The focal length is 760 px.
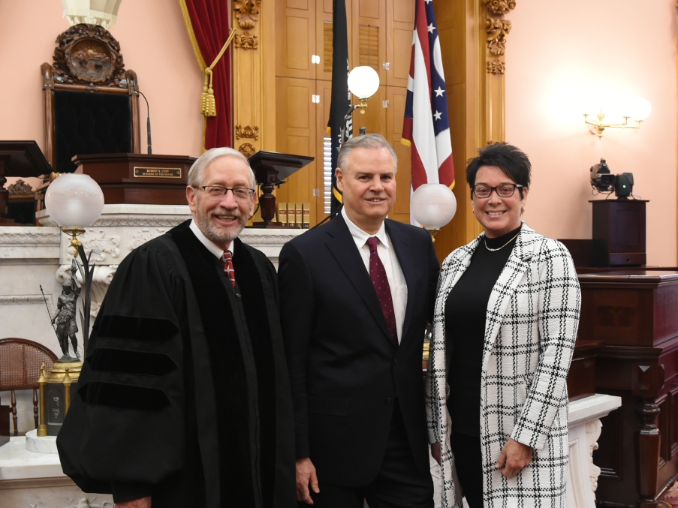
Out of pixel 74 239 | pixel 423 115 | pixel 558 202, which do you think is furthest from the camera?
pixel 558 202

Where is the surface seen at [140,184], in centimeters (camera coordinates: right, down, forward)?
(-105, -37, 415)

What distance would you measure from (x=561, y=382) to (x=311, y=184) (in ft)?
17.1

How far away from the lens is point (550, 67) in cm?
787

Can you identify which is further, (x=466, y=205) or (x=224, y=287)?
(x=466, y=205)

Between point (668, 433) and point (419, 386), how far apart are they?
8.43 ft

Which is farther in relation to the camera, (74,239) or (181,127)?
(181,127)

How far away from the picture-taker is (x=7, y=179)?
20.5 feet

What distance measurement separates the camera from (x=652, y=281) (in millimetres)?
3803

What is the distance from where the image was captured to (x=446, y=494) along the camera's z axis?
2.32 metres

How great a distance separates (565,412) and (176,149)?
488 centimetres

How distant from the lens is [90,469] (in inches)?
79.2

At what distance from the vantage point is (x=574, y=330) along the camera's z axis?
2163mm

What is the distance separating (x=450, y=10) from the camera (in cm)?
763

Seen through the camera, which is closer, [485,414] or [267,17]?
[485,414]

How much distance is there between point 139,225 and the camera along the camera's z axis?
4.04 metres

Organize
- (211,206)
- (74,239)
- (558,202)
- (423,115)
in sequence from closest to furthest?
(211,206)
(74,239)
(423,115)
(558,202)

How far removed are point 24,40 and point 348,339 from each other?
195 inches

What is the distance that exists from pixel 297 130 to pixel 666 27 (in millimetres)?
4550

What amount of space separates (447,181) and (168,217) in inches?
121

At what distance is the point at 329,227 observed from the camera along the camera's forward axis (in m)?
2.36

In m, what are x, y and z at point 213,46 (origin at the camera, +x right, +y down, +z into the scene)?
(-1.04, -1.72, 6.47)

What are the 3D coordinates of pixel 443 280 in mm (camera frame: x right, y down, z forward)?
(332, 83, 2399)
